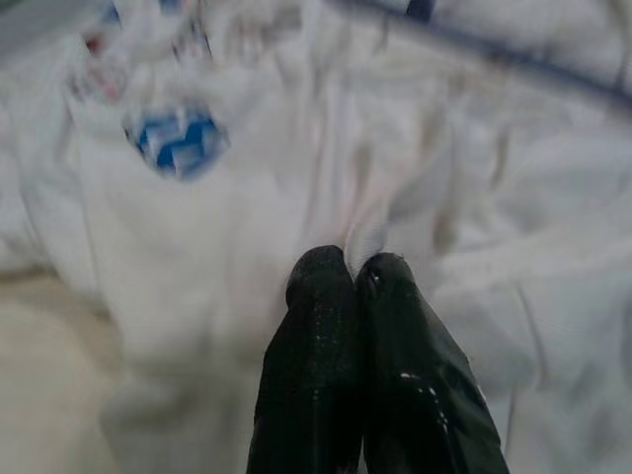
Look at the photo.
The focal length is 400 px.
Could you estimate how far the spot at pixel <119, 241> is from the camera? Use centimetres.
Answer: Roughly 14.3 cm
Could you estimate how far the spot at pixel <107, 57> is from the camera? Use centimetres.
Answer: Roughly 23.2 cm
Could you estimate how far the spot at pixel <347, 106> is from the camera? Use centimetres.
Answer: Roughly 14.6 cm
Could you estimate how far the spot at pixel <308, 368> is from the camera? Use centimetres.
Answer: Roughly 6.1 cm
